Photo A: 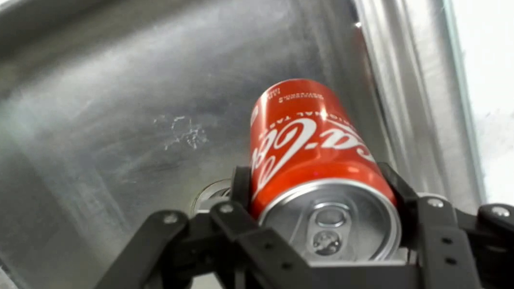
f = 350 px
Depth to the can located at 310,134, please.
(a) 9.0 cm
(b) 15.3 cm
(b) 15.3 cm
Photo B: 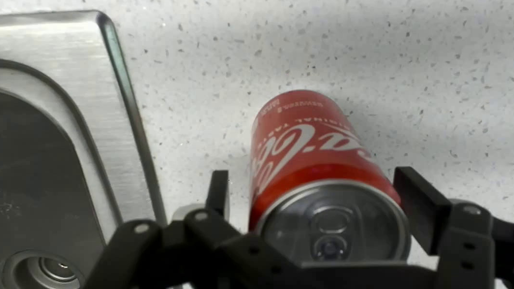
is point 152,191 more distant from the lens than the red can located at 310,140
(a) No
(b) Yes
(b) Yes
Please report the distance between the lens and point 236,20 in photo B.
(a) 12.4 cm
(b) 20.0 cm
(b) 20.0 cm
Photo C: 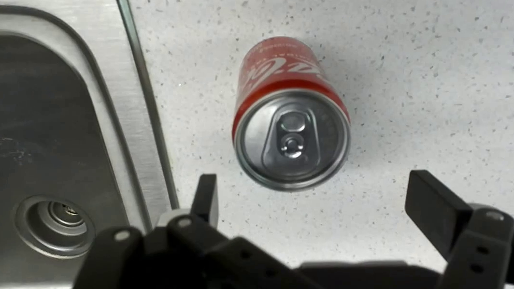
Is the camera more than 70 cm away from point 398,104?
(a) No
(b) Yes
(a) No
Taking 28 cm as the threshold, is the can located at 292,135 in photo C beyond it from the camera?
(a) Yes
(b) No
(b) No
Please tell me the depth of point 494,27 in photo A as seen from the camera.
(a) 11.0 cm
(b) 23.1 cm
(b) 23.1 cm
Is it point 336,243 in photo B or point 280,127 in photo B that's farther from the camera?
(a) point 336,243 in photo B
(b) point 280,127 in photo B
(b) point 280,127 in photo B
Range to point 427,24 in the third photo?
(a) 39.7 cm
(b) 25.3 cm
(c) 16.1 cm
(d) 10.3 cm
(b) 25.3 cm
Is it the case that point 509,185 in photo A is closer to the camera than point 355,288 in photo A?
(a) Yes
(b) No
(b) No
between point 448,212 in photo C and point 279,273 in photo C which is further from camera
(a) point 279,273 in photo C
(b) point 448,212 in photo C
(b) point 448,212 in photo C
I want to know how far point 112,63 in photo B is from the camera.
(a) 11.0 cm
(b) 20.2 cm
(b) 20.2 cm
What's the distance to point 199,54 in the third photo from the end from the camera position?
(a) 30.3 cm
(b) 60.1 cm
(a) 30.3 cm
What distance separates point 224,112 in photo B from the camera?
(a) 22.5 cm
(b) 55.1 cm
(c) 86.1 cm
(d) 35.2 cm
(a) 22.5 cm
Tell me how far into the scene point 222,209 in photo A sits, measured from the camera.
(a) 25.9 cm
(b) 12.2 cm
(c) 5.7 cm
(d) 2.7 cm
(b) 12.2 cm
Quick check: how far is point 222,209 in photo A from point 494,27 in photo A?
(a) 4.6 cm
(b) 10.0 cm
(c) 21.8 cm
(c) 21.8 cm
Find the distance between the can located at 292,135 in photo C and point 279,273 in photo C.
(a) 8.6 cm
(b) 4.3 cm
(a) 8.6 cm
